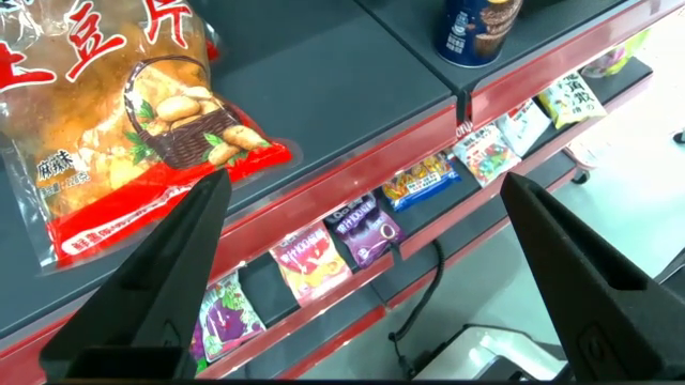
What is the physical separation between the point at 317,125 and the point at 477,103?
157 mm

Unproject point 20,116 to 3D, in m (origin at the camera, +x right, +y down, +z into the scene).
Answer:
(-0.212, -0.054, 0.232)

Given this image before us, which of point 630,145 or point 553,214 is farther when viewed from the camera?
point 630,145

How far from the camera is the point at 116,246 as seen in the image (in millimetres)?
253

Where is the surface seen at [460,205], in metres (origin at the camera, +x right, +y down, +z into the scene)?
(0.251, 0.017, 0.741)

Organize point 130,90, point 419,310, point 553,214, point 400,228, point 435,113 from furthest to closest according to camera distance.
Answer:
point 419,310 > point 400,228 > point 435,113 > point 130,90 > point 553,214

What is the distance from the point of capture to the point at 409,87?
328 millimetres

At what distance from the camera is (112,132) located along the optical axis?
0.755 feet

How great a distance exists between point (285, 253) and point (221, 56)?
39.1 centimetres

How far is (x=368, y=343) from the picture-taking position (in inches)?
42.04

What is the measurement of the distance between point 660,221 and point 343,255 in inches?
51.44

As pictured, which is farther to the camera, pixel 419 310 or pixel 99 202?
pixel 419 310

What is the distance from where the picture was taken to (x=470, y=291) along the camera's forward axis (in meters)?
1.172

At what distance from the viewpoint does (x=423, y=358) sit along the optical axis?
1.054 meters

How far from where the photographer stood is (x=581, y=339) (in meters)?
0.090

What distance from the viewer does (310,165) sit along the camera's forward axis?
286mm

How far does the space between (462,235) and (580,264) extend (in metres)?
1.099

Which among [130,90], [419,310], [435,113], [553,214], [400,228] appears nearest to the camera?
[553,214]

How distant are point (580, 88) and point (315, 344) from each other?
0.962 metres

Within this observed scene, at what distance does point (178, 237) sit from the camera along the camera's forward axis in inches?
3.56

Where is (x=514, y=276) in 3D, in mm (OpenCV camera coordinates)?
(594, 270, 1207)

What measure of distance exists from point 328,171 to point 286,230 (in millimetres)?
60

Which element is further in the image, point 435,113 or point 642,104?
point 642,104
